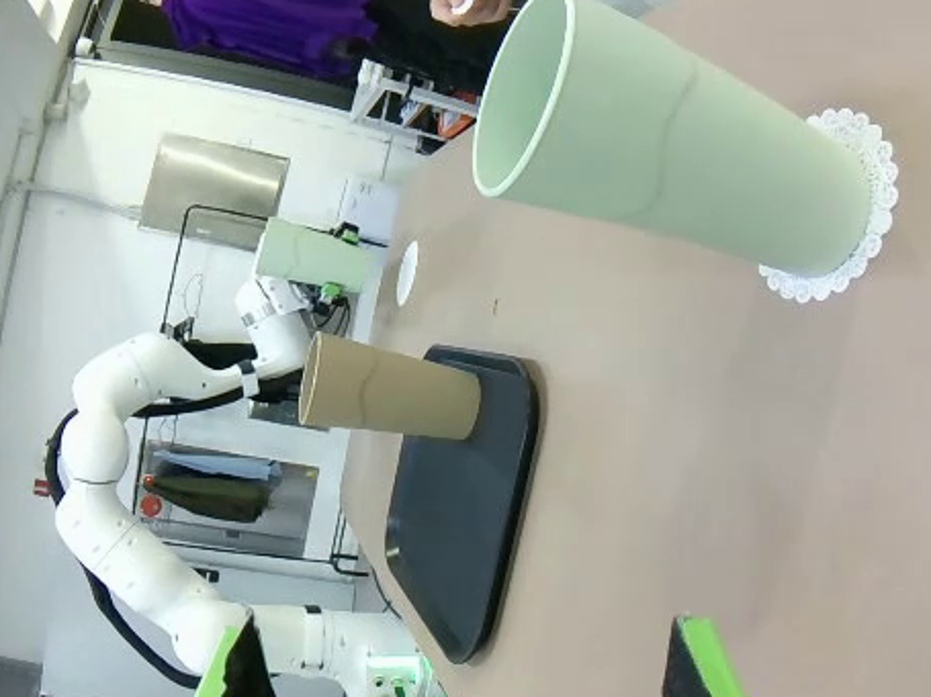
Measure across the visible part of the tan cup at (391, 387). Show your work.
Actual size ≈ 6.8 cm
Edges: (383, 429), (398, 355)
Size in the image = √((398 − 383)² + (429 − 355)²) = 76 px
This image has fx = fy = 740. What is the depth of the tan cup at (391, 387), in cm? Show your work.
Depth = focal length × actual size / size in the image = 740 × 6.8 / 76 = 66.2 cm
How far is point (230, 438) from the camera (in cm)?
436.9
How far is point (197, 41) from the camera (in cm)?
218.7
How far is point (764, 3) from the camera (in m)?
0.358
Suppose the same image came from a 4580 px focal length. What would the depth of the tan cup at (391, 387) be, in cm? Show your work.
Depth = focal length × actual size / size in the image = 4580 × 6.8 / 76 = 409.8 cm
